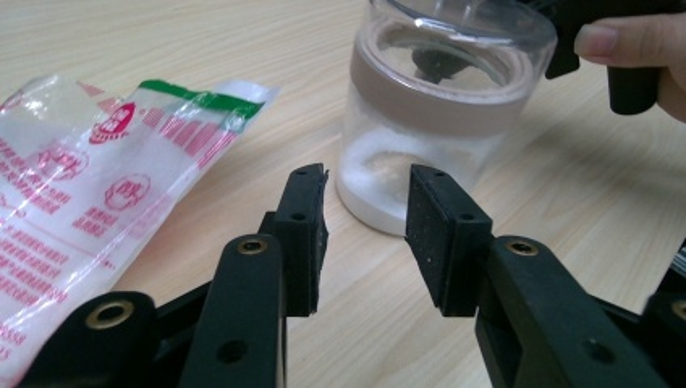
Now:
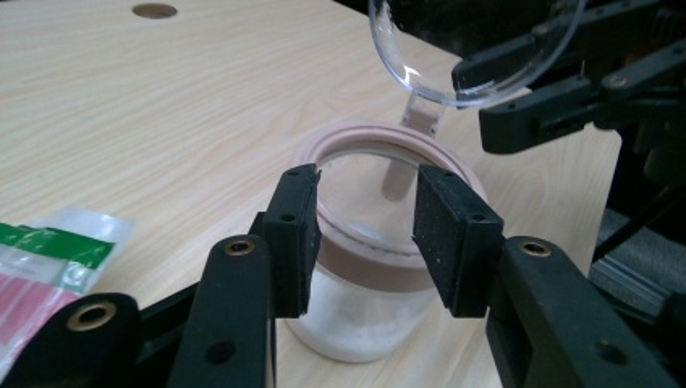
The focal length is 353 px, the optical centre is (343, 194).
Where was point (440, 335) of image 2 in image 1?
hidden
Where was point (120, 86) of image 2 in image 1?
[245, 18]
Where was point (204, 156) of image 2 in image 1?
[314, 77]
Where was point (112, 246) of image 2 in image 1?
[260, 106]
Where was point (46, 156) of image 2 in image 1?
[191, 64]
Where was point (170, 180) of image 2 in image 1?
[286, 91]
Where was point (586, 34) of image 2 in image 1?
out of view
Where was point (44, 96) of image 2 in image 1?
[188, 21]
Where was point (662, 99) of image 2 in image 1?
out of view
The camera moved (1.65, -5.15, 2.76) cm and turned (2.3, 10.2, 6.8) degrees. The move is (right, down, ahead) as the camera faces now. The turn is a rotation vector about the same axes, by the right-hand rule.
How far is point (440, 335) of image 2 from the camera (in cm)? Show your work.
Same point in image 1: hidden, so can't triangulate
Depth ≈ 19.6 cm
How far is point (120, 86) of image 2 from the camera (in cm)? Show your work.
Same point in image 1: (245, 18)
Lens distortion: small
Corrected for the turn = (245, 18) rotated by (-2.3, -10.2, -6.8) degrees = (155, 40)
Shift in y = 40 - 86 = -46 px
Pixels from centre = 40 - 194 = -154 px
Depth = (focal length · move down - pixels from centre · move ahead) / shift = (353 · (-5.15) - (-154) · 2.76) / (-46) = (-1817.95 - (-425.04)) / (-46) = -1392.91 / (-46) = 30.3 cm
